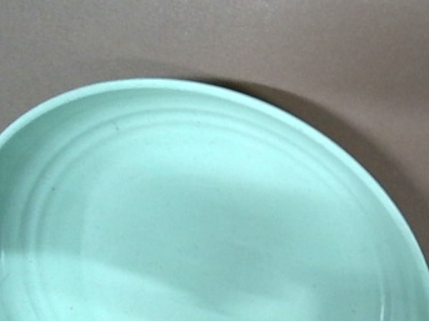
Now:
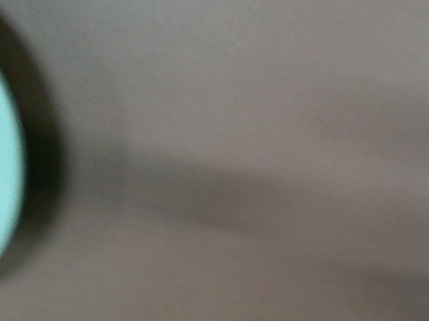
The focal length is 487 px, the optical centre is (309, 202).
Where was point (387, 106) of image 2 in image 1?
out of view
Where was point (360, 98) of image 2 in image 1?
out of view
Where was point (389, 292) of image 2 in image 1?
out of view
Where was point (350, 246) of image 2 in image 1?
out of view
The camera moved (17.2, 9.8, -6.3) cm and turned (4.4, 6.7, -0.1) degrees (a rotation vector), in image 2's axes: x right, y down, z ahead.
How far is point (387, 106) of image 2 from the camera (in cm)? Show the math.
Match in image 1: out of view, so can't triangulate
Estimated depth ≈ 25.6 cm
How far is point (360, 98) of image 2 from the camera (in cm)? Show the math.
Match in image 1: out of view, so can't triangulate
Estimated depth ≈ 25.5 cm
